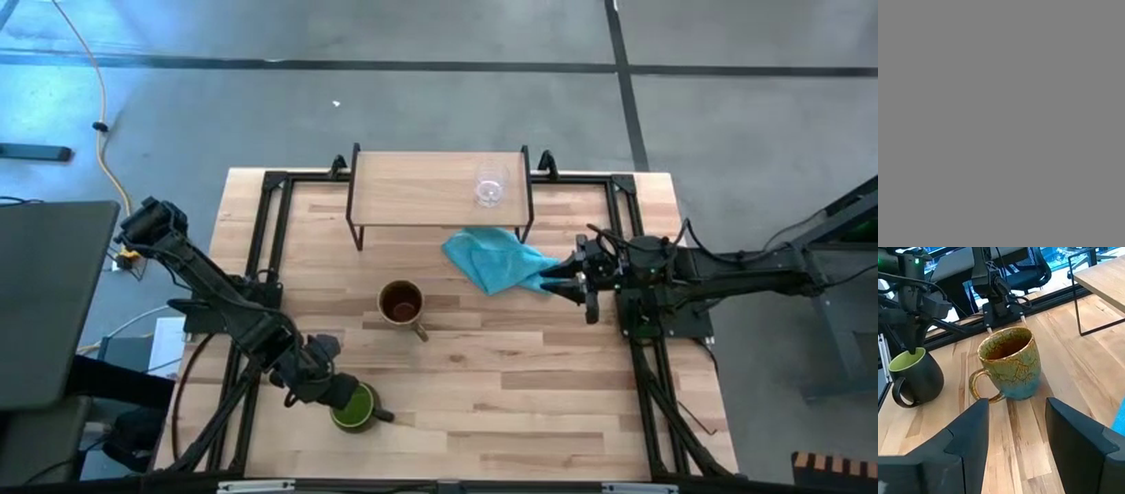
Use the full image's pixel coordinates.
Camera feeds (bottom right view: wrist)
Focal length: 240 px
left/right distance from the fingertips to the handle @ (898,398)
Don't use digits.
left eight inches

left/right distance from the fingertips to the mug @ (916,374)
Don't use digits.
left seven inches

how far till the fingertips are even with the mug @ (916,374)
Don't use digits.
thirteen inches

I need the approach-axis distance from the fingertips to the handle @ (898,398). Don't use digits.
thirteen inches

